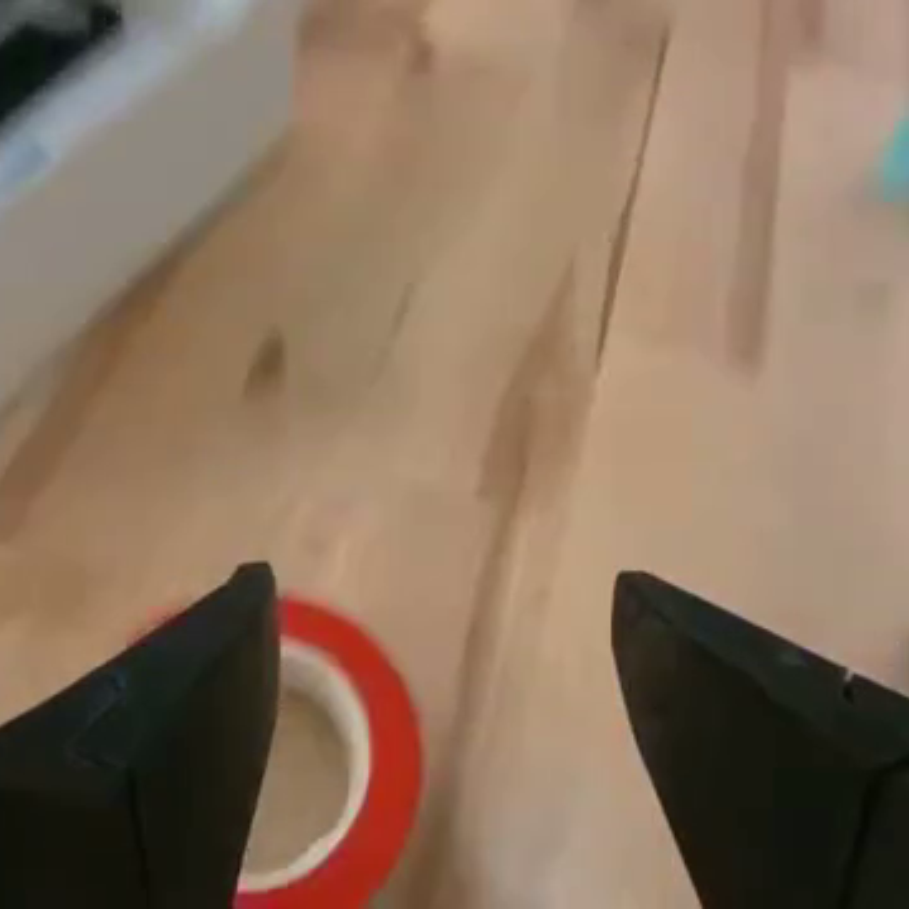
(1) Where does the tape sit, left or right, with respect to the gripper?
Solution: left
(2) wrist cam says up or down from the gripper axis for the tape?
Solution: down
